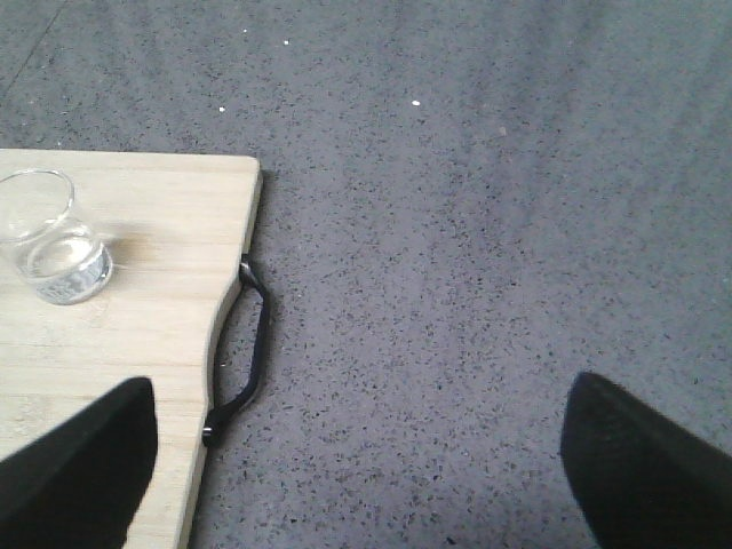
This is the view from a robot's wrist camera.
- Along the line the hand is pointing, how far ahead of the fingertips does the black handle lie?
[A] 9.4 cm
[B] 13.4 cm
[C] 19.1 cm
[D] 6.6 cm
- B
- Please state the horizontal and vertical adjustment that aligns the gripper's axis with the black handle.
[A] left: 7.2 cm and up: 9.7 cm
[B] right: 7.2 cm and up: 9.7 cm
[C] right: 7.2 cm and down: 9.7 cm
[D] left: 7.2 cm and down: 9.7 cm
- D
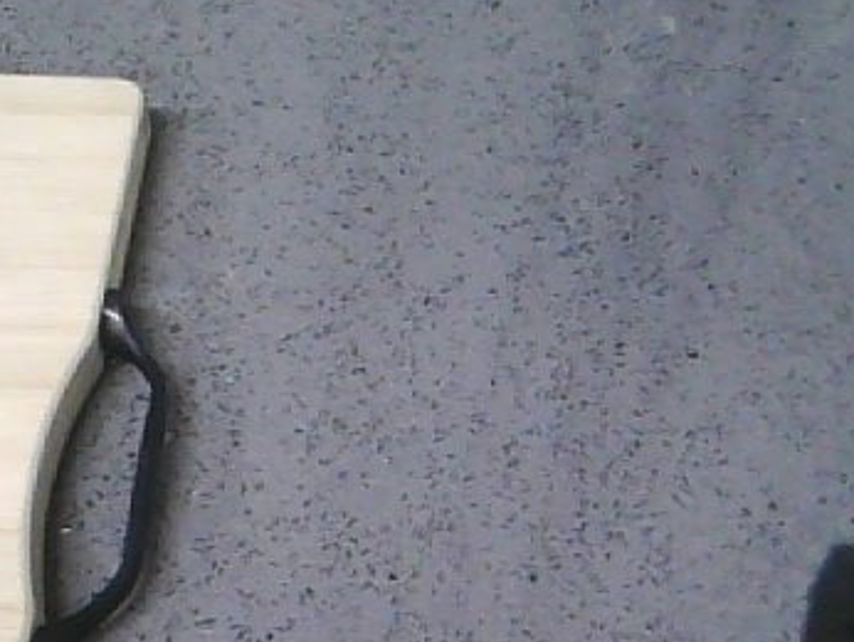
- Along the line the hand is pointing, how far ahead of the fingertips does the black handle lie?
[A] 3.0 cm
[B] 13.4 cm
[C] 6.3 cm
- B
- Please state the horizontal and vertical adjustment that aligns the gripper's axis with the black handle.
[A] right: 7.2 cm and up: 9.6 cm
[B] left: 7.2 cm and up: 9.6 cm
[C] left: 7.2 cm and down: 9.6 cm
[D] right: 7.2 cm and down: 9.6 cm
- C
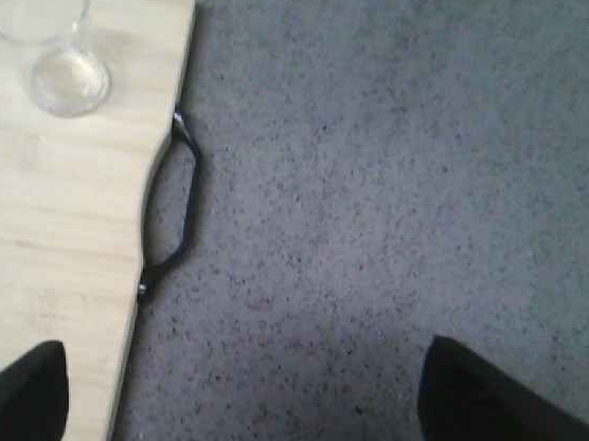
- Along the line the hand is pointing, how far ahead of the fingertips does the black loop handle lie?
[A] 14.1 cm
[B] 8.9 cm
- A
